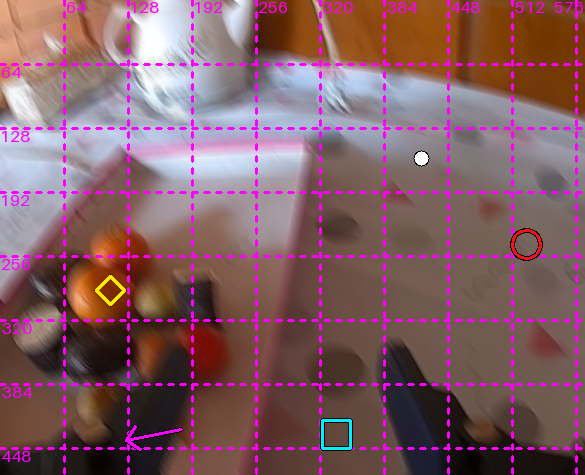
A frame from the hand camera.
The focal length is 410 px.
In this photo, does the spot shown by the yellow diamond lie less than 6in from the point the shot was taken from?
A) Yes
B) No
B
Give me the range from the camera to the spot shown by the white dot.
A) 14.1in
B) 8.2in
A
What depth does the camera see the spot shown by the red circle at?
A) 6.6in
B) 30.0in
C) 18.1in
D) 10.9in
D
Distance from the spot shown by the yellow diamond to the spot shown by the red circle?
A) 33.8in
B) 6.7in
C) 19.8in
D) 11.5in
D
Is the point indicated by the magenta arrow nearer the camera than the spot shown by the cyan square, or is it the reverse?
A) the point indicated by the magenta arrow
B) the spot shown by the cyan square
A
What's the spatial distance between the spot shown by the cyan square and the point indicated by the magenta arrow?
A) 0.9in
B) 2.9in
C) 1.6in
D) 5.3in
D
